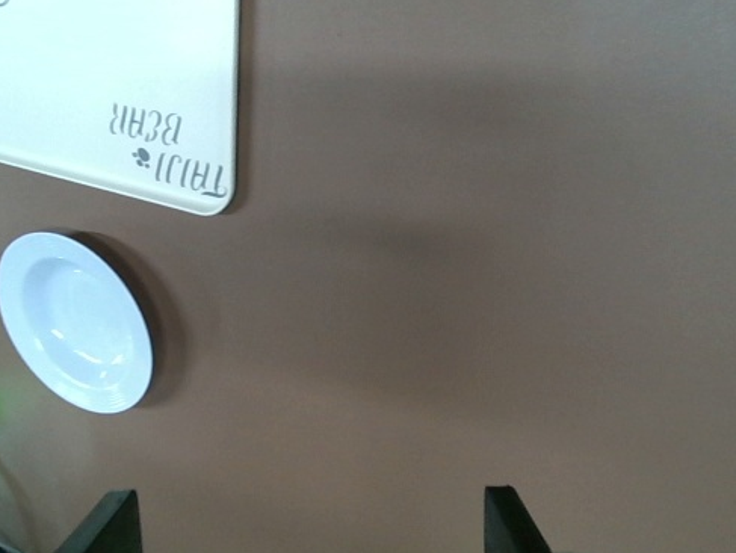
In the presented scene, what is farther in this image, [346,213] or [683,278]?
[346,213]

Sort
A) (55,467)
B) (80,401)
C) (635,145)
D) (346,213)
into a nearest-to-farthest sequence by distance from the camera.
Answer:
1. (635,145)
2. (346,213)
3. (80,401)
4. (55,467)

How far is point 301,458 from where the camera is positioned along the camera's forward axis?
618 millimetres

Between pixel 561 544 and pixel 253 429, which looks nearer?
pixel 561 544

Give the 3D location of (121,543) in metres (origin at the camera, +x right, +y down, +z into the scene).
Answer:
(-0.059, 0.064, 0.136)

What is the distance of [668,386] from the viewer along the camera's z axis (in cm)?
44.4

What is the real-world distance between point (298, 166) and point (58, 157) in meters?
0.28

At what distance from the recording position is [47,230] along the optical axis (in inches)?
25.21

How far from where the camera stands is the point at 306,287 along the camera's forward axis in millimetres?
537

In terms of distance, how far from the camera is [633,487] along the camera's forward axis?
48.6 centimetres

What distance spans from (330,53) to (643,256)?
0.904 feet

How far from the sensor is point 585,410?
47.7 cm

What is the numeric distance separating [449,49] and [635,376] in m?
0.28

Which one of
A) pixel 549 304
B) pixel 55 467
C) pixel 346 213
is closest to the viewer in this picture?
pixel 549 304

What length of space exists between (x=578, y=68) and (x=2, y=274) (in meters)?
0.62

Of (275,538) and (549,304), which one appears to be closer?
(549,304)

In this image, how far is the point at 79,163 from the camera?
58.4 cm

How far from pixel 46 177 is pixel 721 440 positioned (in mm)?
674

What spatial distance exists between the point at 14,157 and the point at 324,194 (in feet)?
1.20

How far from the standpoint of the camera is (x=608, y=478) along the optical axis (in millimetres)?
491

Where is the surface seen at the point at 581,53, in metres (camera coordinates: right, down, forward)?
(0.140, -0.147, 0.388)

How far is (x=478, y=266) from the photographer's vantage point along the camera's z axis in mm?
468

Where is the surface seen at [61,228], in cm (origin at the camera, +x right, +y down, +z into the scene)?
(-33.7, -5.2, 63.1)
